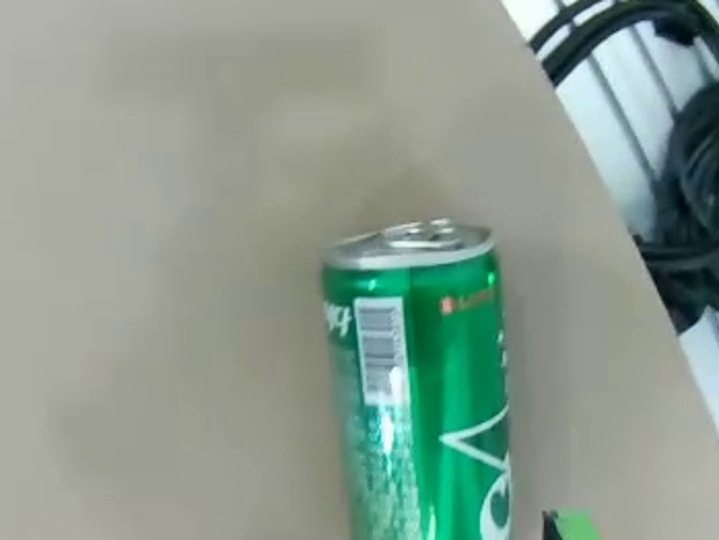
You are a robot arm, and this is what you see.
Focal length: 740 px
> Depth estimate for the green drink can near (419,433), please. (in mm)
around 197 mm
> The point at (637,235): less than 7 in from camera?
no
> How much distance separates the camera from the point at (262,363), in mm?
around 248 mm
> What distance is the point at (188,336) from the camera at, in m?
around 0.244 m
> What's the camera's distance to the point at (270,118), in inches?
around 9.2 in
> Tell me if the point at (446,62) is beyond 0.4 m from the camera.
no
